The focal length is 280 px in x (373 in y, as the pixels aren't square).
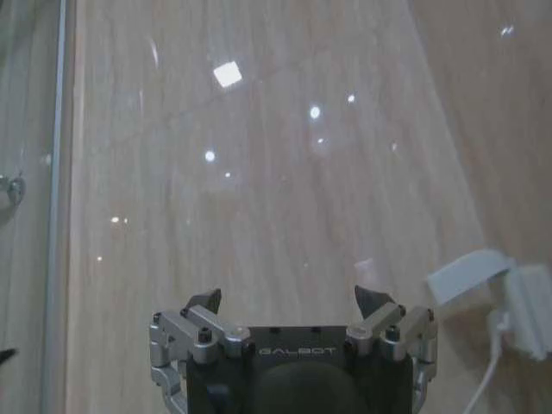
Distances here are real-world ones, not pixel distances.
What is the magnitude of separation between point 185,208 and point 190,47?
0.395 m

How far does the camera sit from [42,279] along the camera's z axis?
80.1 cm

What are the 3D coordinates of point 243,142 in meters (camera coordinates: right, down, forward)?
(-0.098, -0.140, 0.751)

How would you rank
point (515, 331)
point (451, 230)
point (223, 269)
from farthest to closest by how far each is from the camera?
1. point (223, 269)
2. point (451, 230)
3. point (515, 331)

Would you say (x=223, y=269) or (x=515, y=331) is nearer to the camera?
(x=515, y=331)

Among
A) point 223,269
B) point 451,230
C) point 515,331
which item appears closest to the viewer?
point 515,331

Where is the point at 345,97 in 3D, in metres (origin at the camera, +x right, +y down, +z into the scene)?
(0.162, -0.215, 0.695)

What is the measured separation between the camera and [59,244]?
82.3 cm

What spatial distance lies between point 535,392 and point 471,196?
275 mm

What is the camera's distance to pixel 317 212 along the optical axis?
0.661 metres

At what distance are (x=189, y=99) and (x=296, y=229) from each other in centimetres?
44.9

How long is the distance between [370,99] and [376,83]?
0.035 metres

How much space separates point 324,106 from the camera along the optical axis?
0.706m

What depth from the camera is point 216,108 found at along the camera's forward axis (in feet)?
2.611

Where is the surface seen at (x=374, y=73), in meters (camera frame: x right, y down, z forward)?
(0.232, -0.255, 0.684)

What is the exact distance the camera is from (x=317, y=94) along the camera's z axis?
0.718m

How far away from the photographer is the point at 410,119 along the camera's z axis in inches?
25.11

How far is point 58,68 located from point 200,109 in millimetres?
589

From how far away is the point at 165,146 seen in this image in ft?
2.694

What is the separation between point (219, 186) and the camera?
0.746 metres

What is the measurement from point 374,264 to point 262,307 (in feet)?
0.862

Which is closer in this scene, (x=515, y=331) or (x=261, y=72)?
(x=515, y=331)

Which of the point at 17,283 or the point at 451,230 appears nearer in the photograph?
the point at 451,230
